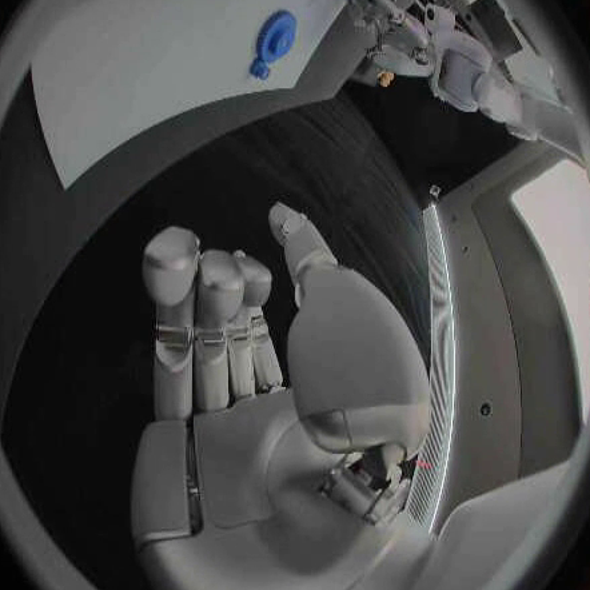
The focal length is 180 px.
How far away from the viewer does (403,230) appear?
170.0 cm

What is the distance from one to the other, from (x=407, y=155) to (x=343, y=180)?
1.806 metres

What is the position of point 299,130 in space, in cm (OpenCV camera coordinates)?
(4.4, -89.9, 103.2)

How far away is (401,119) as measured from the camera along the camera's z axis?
1.729 meters

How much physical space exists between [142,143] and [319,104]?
1.692m

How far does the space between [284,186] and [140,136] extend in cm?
84.6

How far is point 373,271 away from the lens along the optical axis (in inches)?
47.15

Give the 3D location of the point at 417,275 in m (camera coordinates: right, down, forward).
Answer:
(1.342, -0.158, 1.725)

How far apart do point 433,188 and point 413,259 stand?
1426mm

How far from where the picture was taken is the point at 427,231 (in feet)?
7.463

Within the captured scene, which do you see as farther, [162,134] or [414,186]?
[414,186]

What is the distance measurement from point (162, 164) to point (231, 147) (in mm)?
734

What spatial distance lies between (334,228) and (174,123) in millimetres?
988

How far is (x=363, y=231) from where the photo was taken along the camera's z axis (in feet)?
3.990

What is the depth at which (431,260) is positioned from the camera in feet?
6.879

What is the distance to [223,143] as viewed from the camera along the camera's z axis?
0.709 metres

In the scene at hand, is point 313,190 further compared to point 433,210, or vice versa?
point 433,210

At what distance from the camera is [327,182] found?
1.084m

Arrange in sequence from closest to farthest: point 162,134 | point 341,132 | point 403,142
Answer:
point 162,134 → point 341,132 → point 403,142

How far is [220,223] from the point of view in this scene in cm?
65.5

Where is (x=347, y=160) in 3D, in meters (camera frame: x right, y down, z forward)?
(0.445, -0.877, 1.291)

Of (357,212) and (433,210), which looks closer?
(357,212)

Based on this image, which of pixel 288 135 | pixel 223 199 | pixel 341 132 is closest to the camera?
pixel 223 199
